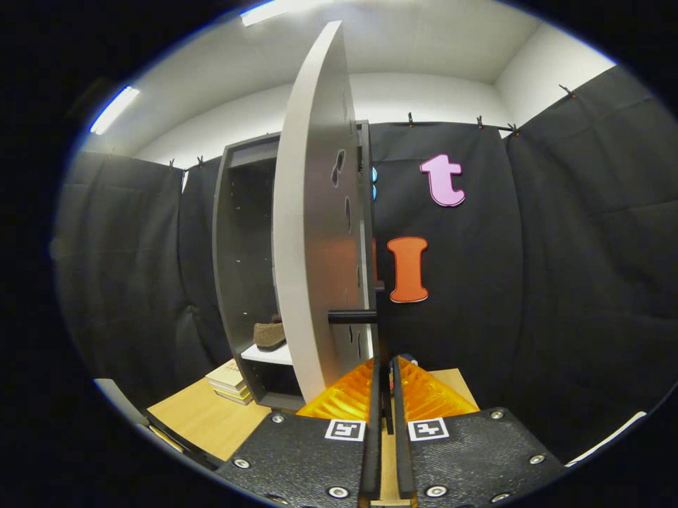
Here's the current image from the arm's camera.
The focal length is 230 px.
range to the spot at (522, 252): 798 mm.
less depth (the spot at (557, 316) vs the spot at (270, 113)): The spot at (557, 316).
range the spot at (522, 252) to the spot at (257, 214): 1090 mm.
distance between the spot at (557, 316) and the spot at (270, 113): 2255 mm.
